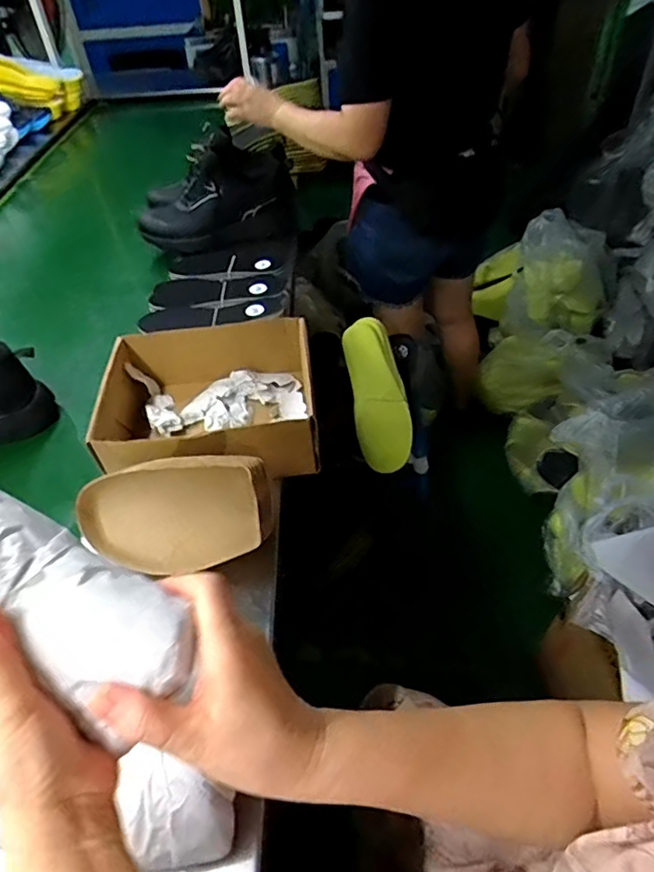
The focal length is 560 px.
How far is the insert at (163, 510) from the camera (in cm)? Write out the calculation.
Edges: (80, 531), (274, 496)
Real size: about 21.2 cm
Size in pixels = sqrt((274 - 80)^2 + (531 - 496)^2) = 197 px
Depth = focal length * real size / size in pixels = 560 * 21.2 / 197 = 60.3 cm
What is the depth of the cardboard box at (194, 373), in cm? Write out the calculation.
Edges: (88, 427), (317, 427)
Real size: about 31.1 cm
Size in pixels = 317 - 88 = 229 px
Depth = focal length * real size / size in pixels = 560 * 31.1 / 229 = 76.1 cm
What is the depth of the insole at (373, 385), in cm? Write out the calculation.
Edges: (366, 317), (391, 473)
Real size: about 30.6 cm
Size in pixels = sqrt((391 - 366)^2 + (473 - 317)^2) = 158 px
Depth = focal length * real size / size in pixels = 560 * 30.6 / 158 = 108.5 cm
